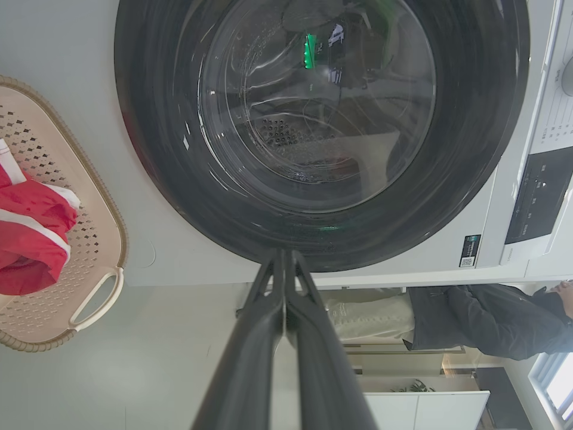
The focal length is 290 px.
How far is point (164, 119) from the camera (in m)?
0.352
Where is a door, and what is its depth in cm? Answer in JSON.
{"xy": [319, 119], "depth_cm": 40.1}
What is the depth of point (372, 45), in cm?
34.2
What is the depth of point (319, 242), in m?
0.428
